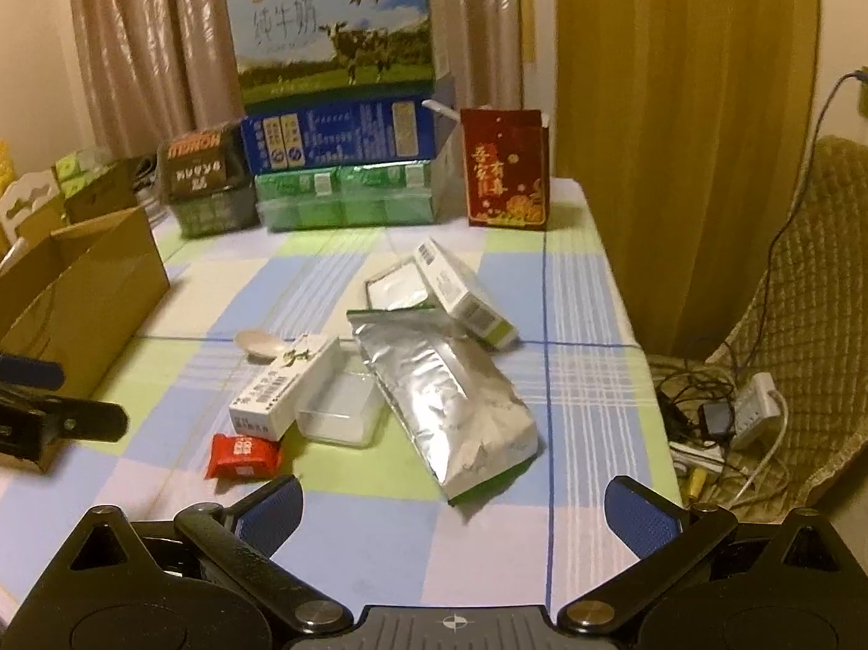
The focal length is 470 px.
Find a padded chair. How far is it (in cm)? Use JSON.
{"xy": [852, 324], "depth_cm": 48.9}
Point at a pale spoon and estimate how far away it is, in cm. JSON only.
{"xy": [262, 343], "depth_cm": 44.0}
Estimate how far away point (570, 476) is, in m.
0.31
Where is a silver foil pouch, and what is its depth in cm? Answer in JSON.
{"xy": [448, 398], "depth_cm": 30.7}
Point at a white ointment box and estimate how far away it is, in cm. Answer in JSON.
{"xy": [285, 386], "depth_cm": 34.0}
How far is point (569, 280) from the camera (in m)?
0.50
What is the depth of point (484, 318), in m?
0.39
